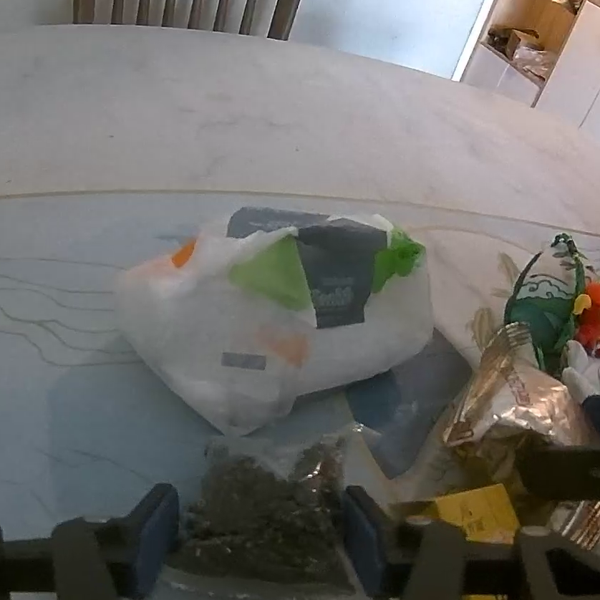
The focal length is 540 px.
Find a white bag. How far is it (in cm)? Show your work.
Position in the image: (274, 328)
Edge pixels: (237, 211), (319, 392)
Span in pixels = √((319 − 237)² + (392 − 211)²) = 199 px
Actual span ≈ 7.2 cm
Distance from the camera = focal length × actual span ÷ span in pixels = 540 × 7.2 ÷ 199 = 19.5 cm
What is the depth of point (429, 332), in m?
0.219
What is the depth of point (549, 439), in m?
0.166
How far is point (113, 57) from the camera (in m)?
0.376
